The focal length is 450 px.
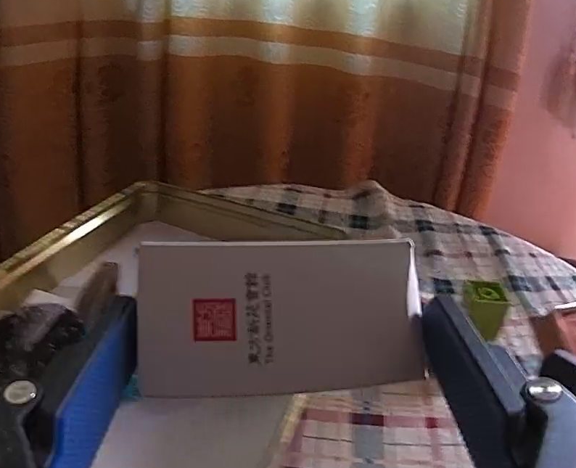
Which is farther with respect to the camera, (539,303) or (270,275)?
(539,303)

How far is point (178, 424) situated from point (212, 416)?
19 mm

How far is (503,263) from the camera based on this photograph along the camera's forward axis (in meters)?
0.417

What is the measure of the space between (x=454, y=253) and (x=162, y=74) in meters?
0.551

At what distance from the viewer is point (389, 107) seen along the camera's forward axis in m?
0.757

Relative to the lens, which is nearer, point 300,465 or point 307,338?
point 307,338

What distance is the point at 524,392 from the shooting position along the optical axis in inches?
2.92

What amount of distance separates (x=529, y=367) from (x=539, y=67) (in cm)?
75.6

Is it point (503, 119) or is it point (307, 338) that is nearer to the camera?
point (307, 338)

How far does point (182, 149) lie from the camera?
0.748 metres

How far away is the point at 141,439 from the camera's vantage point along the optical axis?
208 mm

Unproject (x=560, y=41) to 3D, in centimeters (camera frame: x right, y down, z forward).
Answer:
(59.4, -39.6, 76.0)

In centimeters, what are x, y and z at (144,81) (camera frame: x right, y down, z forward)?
(-24.6, -25.5, 69.6)

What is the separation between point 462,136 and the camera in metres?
0.708

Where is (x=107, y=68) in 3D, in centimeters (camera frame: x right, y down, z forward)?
(-32.3, -28.9, 70.6)

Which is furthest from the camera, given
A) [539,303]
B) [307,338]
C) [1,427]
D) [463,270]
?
[463,270]

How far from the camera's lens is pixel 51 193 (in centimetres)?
73.9

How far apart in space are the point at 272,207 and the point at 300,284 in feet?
1.233

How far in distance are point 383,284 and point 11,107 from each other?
0.732 meters

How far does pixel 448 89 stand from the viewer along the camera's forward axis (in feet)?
2.292

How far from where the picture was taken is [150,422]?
0.720 ft

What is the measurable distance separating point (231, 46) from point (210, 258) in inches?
26.71

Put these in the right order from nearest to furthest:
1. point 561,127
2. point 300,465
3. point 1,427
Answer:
point 1,427 < point 300,465 < point 561,127
